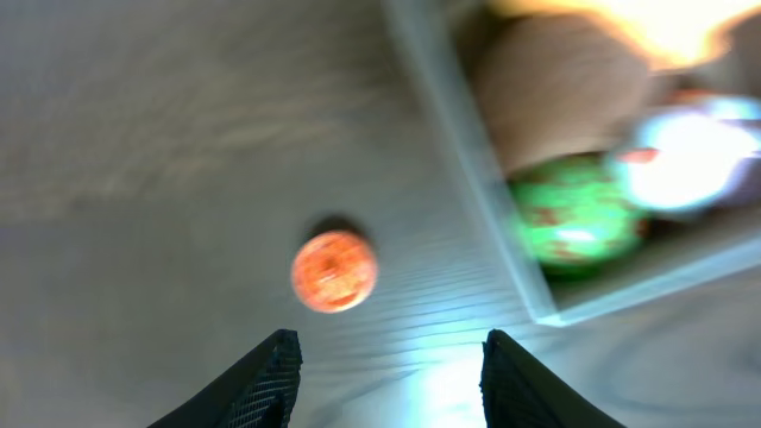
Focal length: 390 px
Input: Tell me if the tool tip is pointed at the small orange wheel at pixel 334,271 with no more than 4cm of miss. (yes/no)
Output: No
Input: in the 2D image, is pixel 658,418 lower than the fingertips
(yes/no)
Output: Yes
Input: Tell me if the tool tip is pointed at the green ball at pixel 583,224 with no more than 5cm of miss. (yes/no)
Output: No
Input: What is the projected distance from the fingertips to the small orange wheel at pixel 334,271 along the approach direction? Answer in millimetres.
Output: 138mm
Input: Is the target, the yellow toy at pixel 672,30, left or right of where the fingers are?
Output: Right
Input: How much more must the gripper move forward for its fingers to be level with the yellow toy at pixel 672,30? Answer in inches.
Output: 5.7in
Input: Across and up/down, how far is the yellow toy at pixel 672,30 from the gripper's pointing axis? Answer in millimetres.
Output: Right 146mm, up 71mm
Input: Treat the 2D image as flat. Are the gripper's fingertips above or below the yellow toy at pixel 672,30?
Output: Below
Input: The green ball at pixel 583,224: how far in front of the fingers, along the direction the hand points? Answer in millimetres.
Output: 90mm
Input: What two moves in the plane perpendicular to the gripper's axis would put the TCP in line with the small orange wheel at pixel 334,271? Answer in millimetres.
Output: Left 31mm, down 72mm
